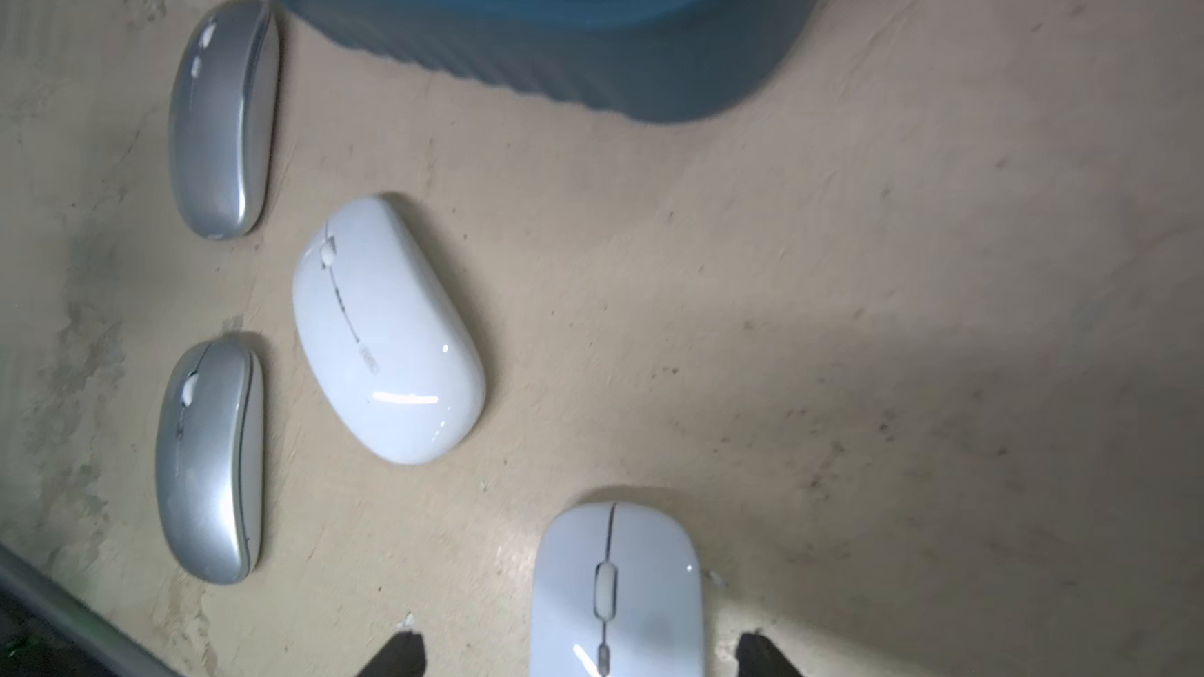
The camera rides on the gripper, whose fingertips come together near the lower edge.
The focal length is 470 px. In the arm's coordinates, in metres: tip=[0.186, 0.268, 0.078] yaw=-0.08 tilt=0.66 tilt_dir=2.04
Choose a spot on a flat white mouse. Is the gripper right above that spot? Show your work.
Flat white mouse: pixel (616, 658)
Going straight down, the gripper lands at: (643, 593)
Offset right in the picture: about -0.008 m
Offset up in the picture: about -0.018 m
Picture right, in the arm's axes = (cos(yaw), sin(yaw)) = (cos(-0.08), sin(-0.08)) = (0.997, -0.080)
Picture up, in the arm's axes = (-sin(yaw), cos(yaw)) = (0.080, 0.997)
Move = offset right * picture right + offset up * picture up = -0.008 * (0.997, -0.080) + (-0.018) * (0.080, 0.997) = (-0.009, -0.017) m
Target = tip + move = (0.186, 0.268) + (-0.009, -0.017) = (0.177, 0.251) m
Distance to move = sqrt((-0.009)^2 + (-0.017)^2) = 0.019 m
Lined up (within 0.02 m)? 0.019 < 0.02, so yes
